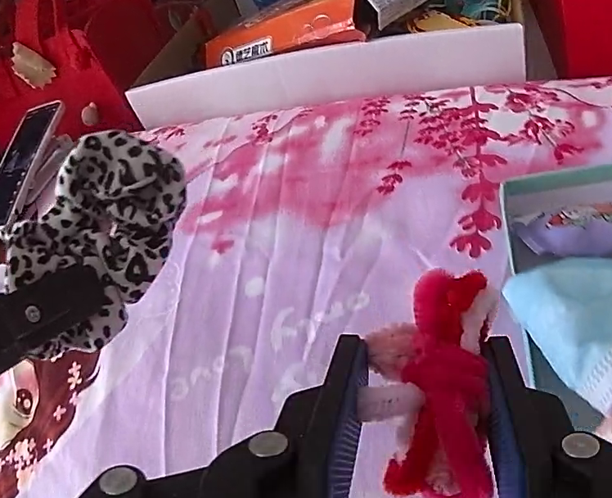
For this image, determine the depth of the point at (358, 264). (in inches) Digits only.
12
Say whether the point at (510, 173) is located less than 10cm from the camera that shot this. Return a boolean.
false
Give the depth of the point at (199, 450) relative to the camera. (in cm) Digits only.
26
